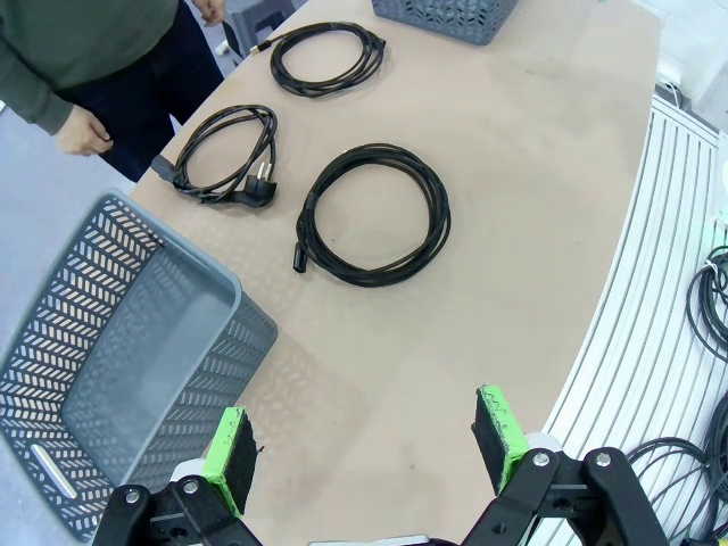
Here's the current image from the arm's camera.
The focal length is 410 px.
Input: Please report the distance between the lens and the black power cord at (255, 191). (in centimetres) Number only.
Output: 44.3
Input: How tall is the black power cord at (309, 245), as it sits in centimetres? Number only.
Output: 1.8
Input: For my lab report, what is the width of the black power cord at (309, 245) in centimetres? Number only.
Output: 16.1
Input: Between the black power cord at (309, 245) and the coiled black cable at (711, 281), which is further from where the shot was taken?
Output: coiled black cable
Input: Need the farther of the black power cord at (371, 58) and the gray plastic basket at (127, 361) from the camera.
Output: black power cord
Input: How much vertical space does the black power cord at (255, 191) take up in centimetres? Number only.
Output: 3.1
